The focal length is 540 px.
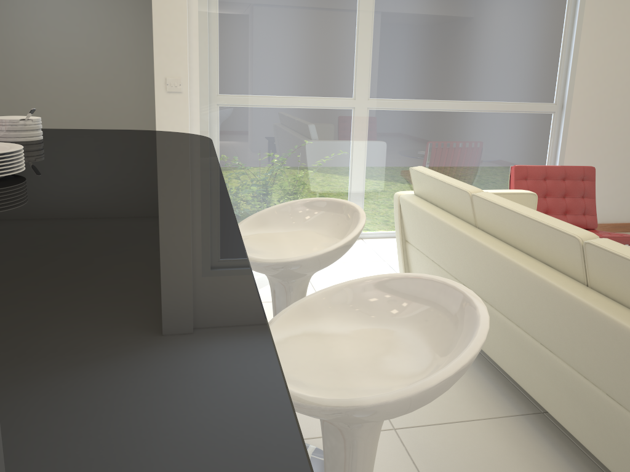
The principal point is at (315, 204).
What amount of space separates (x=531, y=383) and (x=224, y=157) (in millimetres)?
3109

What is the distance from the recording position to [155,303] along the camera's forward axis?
0.49 m

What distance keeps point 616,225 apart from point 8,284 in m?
6.02

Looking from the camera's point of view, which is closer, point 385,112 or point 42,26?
point 385,112

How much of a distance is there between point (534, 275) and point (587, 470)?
0.78m

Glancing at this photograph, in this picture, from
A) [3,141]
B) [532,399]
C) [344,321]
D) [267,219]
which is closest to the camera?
[344,321]

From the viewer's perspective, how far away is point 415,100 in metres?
4.86

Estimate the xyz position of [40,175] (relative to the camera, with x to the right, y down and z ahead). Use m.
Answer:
(-0.54, -0.06, 1.07)

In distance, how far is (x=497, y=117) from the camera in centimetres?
507

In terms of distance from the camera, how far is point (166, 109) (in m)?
4.27

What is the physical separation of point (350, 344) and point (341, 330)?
61 millimetres

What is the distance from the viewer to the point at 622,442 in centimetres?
174

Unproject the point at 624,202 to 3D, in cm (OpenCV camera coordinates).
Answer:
(313, -1, 550)

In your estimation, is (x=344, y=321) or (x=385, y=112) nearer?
(x=344, y=321)

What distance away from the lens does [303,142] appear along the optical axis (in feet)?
15.5

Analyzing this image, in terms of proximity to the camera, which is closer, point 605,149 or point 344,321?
point 344,321

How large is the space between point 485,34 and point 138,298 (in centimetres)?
494

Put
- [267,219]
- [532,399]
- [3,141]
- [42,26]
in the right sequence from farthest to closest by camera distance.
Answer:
[42,26] → [532,399] → [267,219] → [3,141]

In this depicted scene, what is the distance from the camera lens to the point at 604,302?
1.76 meters

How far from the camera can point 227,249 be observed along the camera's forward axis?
25.6 inches

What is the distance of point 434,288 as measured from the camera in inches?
45.4

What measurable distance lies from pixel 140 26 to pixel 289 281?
729 cm

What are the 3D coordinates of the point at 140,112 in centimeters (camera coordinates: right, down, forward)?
(-263, -138, 821)
